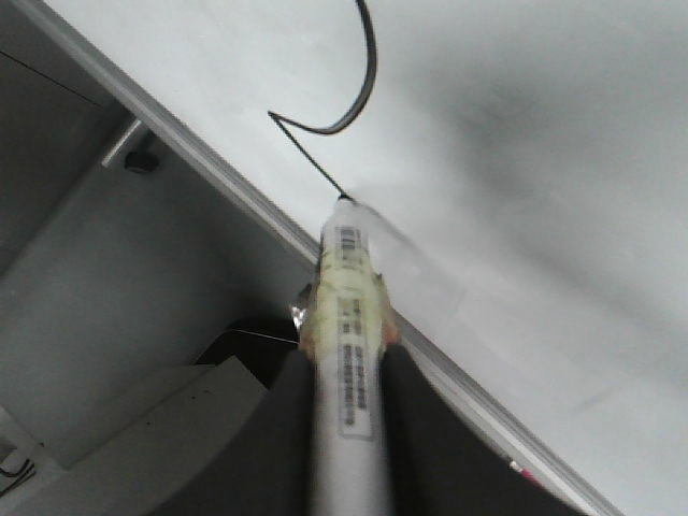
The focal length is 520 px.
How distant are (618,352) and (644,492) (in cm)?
6.5

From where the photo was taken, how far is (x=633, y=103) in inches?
3.84

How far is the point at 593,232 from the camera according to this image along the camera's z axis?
122mm

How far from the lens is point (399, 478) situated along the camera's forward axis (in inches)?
3.39

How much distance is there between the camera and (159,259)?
47.52 inches

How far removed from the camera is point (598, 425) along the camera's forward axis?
6.55 inches

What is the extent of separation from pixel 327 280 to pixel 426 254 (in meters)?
0.053

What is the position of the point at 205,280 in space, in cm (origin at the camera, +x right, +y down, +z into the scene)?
(-31.7, 7.4, 117.1)

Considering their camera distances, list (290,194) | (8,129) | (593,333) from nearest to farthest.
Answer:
(593,333)
(290,194)
(8,129)

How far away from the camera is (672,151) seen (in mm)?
98

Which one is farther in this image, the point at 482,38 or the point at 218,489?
the point at 482,38

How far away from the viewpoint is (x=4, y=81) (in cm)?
93.7

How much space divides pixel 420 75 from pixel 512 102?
25 millimetres

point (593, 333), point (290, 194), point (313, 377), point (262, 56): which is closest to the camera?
point (313, 377)

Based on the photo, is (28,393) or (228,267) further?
(28,393)

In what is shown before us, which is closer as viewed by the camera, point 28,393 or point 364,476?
point 364,476

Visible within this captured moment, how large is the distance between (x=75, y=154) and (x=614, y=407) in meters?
1.279

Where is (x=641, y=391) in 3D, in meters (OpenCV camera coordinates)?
(0.079, 0.039, 0.144)

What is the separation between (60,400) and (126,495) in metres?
0.783

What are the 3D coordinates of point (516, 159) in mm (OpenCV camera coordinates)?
(40, -21, 124)

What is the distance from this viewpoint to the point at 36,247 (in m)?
1.290

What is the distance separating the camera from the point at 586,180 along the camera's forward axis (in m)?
0.115

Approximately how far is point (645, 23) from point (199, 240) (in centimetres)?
116.5
